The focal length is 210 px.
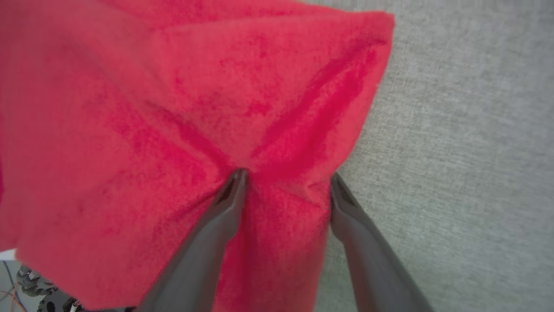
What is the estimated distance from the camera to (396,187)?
0.09 meters

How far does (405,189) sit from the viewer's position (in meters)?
0.09

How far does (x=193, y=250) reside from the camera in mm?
65
